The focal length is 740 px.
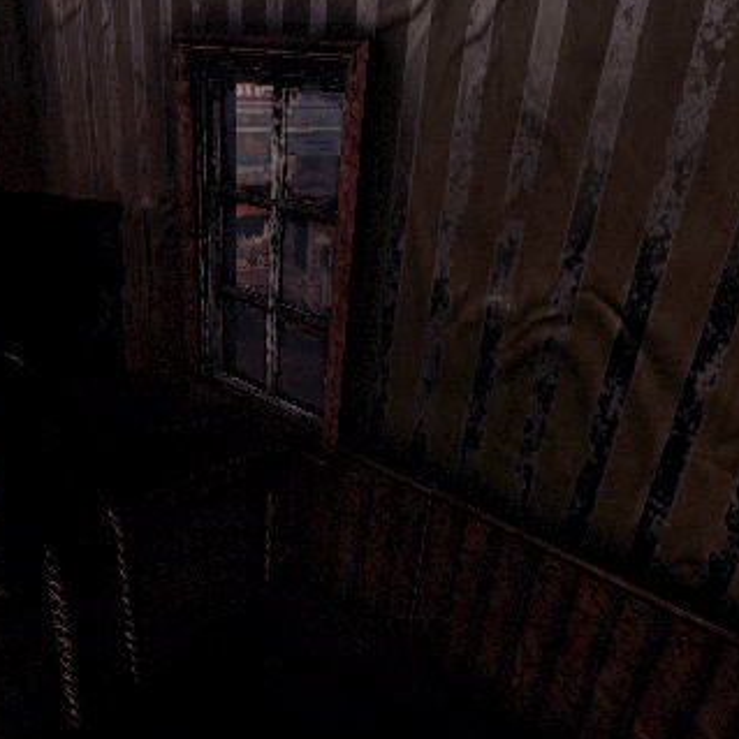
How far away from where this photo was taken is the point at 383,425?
299 centimetres

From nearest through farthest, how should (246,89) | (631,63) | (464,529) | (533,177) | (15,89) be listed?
(631,63) < (533,177) < (464,529) < (15,89) < (246,89)

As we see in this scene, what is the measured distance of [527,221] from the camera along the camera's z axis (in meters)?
2.42

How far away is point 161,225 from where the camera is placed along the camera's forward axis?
145 inches

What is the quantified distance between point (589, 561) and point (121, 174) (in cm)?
286

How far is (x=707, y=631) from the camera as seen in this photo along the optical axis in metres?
2.24

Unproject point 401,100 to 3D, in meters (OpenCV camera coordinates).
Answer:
(0.09, -0.85, 2.63)

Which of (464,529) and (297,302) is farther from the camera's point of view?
(297,302)

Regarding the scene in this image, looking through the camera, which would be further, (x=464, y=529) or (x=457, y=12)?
(x=464, y=529)

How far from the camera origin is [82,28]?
3725mm

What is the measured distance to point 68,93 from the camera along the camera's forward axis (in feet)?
12.9

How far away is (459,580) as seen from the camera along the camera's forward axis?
2.85 m

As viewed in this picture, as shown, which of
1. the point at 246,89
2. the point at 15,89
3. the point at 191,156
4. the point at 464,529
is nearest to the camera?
the point at 464,529

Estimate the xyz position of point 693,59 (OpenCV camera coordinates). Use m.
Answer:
(0.78, -0.73, 2.05)

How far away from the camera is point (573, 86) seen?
226 centimetres

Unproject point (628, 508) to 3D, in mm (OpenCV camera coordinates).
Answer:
(808, 456, 2378)

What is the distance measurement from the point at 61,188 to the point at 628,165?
319 cm

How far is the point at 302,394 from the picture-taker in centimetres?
1808

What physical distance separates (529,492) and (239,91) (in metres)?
22.5

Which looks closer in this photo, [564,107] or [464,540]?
[564,107]

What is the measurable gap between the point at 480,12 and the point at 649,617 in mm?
1899

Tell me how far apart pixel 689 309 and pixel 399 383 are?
1071mm

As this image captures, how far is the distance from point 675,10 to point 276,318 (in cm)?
182
